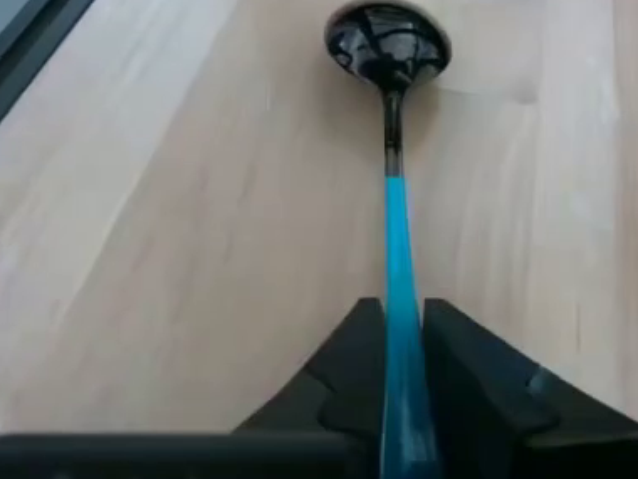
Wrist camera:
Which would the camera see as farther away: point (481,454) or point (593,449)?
Point (481,454).
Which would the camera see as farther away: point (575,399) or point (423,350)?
Point (423,350).
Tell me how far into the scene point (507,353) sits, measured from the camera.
7.8 cm.
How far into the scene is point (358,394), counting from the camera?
6.7 cm.
